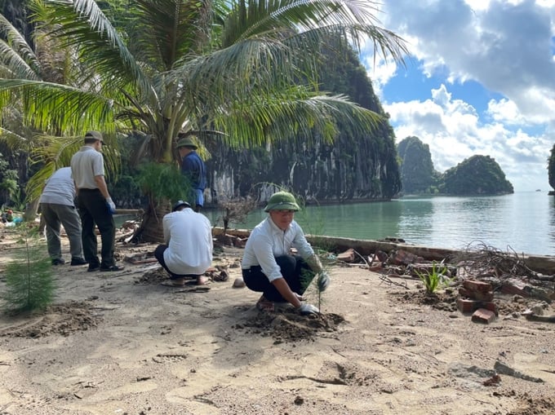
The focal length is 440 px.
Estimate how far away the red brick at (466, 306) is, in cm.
340.8
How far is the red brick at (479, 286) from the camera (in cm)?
350.2
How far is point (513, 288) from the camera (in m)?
4.078
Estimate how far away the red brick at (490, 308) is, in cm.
336.1
